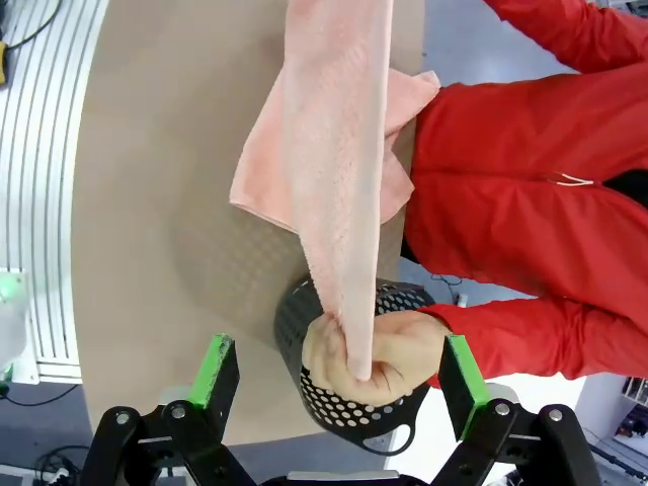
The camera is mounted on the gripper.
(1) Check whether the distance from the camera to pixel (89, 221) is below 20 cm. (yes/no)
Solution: no
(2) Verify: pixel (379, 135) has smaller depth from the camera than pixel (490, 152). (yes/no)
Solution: yes
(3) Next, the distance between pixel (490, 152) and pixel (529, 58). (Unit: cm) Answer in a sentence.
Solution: The real-world distance between pixel (490, 152) and pixel (529, 58) is approximately 227.4 cm.
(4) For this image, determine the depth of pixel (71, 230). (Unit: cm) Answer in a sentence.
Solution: The estimated depth of pixel (71, 230) from the camera is 46.3 cm.
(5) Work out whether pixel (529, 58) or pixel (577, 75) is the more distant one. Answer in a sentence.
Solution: Depth comparison of pixel (529, 58) and pixel (577, 75): the farther is pixel (529, 58).
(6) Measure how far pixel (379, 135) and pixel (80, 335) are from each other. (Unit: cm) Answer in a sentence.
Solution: The Euclidean distance from pixel (379, 135) to pixel (80, 335) measures 55.3 cm.
